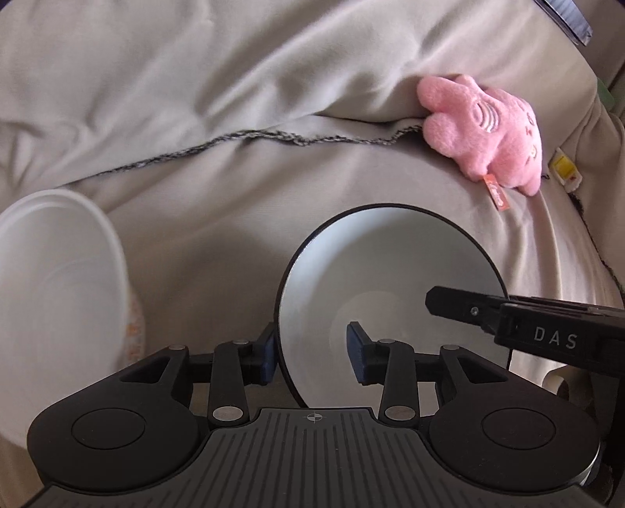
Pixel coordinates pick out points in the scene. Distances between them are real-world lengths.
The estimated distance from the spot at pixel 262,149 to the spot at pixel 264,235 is 3.9 inches.
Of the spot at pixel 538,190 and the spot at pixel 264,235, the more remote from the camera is the spot at pixel 538,190.
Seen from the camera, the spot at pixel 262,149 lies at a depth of 10.6 inches.
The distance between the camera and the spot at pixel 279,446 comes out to 2.0 inches.
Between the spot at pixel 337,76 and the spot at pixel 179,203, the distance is 7.7 inches.
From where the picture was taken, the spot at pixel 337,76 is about 10.1 inches away.
